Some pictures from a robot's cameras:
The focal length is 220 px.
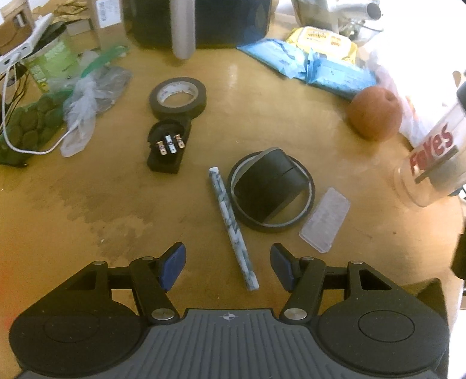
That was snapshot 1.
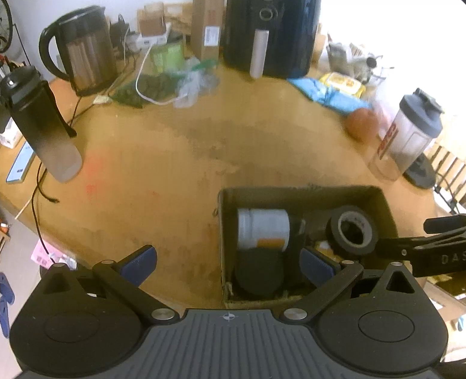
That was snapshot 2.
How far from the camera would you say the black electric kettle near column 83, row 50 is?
Approximately 0.413 meters
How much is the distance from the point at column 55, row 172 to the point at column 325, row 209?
Approximately 0.465 meters
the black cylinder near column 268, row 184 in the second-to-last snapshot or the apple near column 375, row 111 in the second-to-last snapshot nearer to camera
The black cylinder
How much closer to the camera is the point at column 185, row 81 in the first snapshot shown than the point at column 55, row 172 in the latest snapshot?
0.049 meters
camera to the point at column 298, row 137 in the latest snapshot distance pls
Approximately 0.429 meters
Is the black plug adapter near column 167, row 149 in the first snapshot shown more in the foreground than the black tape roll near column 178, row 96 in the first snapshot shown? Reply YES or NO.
YES
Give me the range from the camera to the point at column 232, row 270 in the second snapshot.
Approximately 0.237 meters
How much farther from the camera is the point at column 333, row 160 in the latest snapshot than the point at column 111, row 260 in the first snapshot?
0.218 meters
